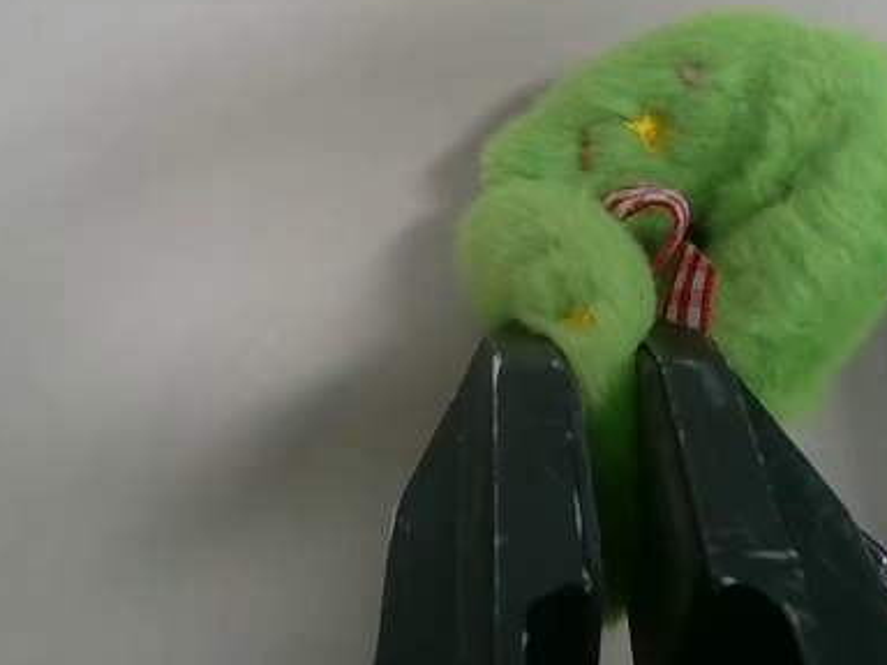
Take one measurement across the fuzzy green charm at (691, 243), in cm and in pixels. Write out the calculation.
Physical span: about 4.7 cm
Edges: (548, 89), (821, 384)
Span in pixels = sqrt((821 - 548)^2 + (384 - 89)^2) = 402 px
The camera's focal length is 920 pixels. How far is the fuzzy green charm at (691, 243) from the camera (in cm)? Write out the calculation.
Depth = focal length * physical span / span in pixels = 920 * 4.7 / 402 = 10.8 cm
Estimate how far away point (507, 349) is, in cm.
8.4
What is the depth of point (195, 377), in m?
0.115
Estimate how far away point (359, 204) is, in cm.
12.7
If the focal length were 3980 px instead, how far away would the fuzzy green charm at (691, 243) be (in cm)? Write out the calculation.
Depth = focal length * physical span / span in pixels = 3980 * 4.7 / 402 = 46.5 cm
